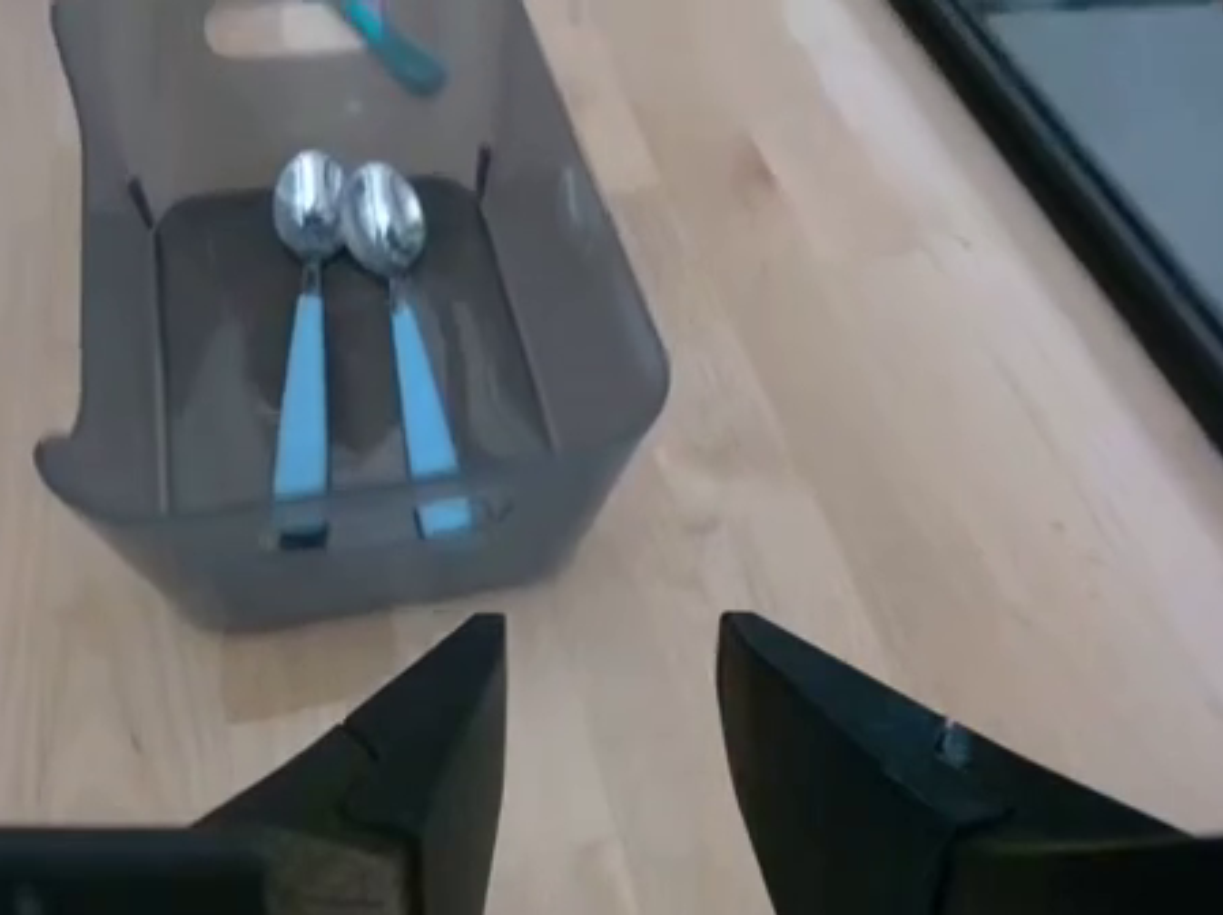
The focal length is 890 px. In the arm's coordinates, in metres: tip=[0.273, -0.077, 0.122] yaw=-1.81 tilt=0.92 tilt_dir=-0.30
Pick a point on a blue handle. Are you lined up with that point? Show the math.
Blue handle: pixel (445, 516)
Going straight down, the gripper lands at: (526, 853)
Error right in the picture ≈ -0.023 m
Error up in the picture ≈ 0.062 m
Picture right, in the arm's axes = (cos(yaw), sin(yaw)) = (cos(-1.81), sin(-1.81)) = (-0.237, -0.972)
Picture up, in the arm's axes = (-sin(yaw), cos(yaw)) = (0.972, -0.237)
Move = error right × picture right + error up × picture up = -0.023 × (-0.237, -0.972) + 0.062 × (0.972, -0.237) = (0.066, 0.008) m
New position = tip + move = (0.273, -0.077) + (0.066, 0.008) = (0.339, -0.069) m
Distance to move = √(0.066² + 0.008²) = 0.066 m
Lined up (within 0.02 m)? 0.066 ≥ 0.02, so no
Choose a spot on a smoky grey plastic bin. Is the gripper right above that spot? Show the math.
Smoky grey plastic bin: pixel (197, 118)
Going straight down, the gripper lands at: (526, 853)
Error right in the picture ≈ -0.117 m
Error up in the picture ≈ 0.228 m
Picture right, in the arm's axes = (cos(yaw), sin(yaw)) = (cos(-1.81), sin(-1.81)) = (-0.237, -0.972)
Picture up, in the arm's axes = (-sin(yaw), cos(yaw)) = (0.972, -0.237)
Move = error right × picture right + error up × picture up = -0.117 × (-0.237, -0.972) + 0.228 × (0.972, -0.237) = (0.249, 0.060) m
New position = tip + move = (0.273, -0.077) + (0.249, 0.060) = (0.522, -0.017) m
Distance to move = √(0.249² + 0.060²) = 0.256 m
Lined up (within 0.02 m)? 0.256 ≥ 0.02, so no
